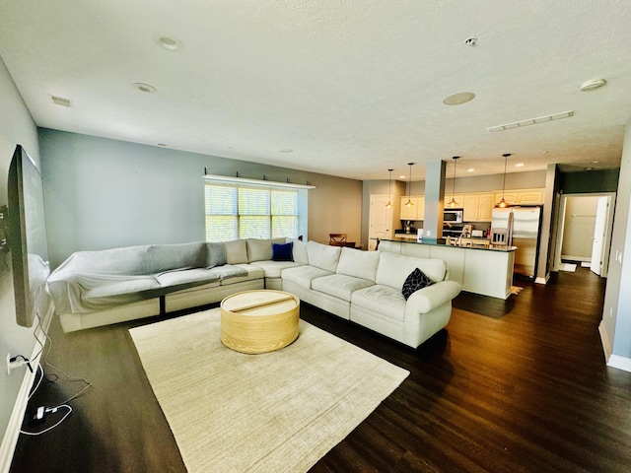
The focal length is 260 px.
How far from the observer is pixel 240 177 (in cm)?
563

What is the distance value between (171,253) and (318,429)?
12.0 feet

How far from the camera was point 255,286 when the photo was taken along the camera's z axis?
4.53 m

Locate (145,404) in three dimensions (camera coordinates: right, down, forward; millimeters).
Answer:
(-1280, 1265, 1923)

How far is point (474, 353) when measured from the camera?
8.77 ft

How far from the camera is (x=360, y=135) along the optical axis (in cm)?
373

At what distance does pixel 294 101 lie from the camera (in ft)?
8.62

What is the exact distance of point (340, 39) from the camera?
5.54 ft

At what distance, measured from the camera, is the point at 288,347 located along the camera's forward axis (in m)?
2.72

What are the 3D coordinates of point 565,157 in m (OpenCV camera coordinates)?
(4.74, -1.51, 4.85)

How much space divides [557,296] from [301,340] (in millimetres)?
5002

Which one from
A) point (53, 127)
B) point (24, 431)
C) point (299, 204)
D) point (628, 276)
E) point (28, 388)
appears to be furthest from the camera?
point (299, 204)

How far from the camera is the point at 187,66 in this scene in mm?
2020

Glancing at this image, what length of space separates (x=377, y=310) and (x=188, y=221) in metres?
3.99

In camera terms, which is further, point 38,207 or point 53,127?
point 53,127

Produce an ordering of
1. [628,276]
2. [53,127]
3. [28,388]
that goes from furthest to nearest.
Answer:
[53,127] > [628,276] > [28,388]

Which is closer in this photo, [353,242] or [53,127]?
[53,127]

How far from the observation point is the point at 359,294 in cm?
323

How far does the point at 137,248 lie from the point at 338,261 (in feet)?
10.6

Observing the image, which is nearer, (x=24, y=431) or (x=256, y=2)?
(x=256, y=2)

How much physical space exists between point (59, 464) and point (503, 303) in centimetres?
541

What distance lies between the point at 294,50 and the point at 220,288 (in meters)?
3.43

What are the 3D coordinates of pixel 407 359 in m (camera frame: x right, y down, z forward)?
(0.92, 1.23, 2.56)
